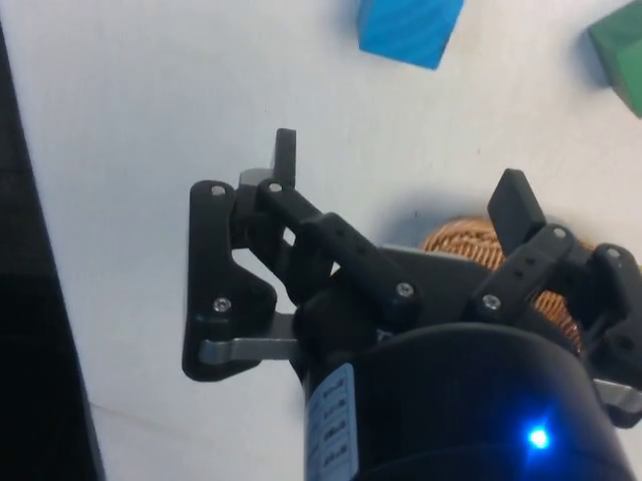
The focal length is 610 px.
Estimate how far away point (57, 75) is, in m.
0.418
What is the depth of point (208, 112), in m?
0.433
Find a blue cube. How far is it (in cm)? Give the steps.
Position in the image: (404, 30)
Opposite edges: (359, 34), (450, 34)
Size in pixels = 450 - 359 = 91 px
Real size ~ 5.1 cm
Distance = focal length * real size / size in pixels = 610 * 5.1 / 91 = 34.2 cm
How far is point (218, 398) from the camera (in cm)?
62.6
